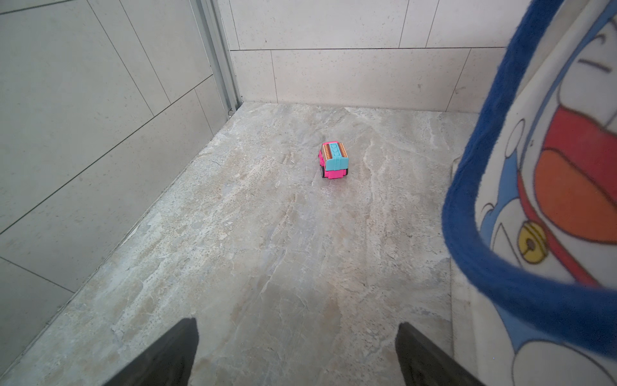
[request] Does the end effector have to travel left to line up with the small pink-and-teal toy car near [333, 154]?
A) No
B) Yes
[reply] A
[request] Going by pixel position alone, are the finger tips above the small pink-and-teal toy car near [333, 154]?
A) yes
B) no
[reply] B
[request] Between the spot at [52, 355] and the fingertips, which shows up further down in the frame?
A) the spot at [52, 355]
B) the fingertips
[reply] A
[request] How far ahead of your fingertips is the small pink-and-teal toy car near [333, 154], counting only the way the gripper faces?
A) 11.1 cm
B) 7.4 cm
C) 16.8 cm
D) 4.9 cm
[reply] C
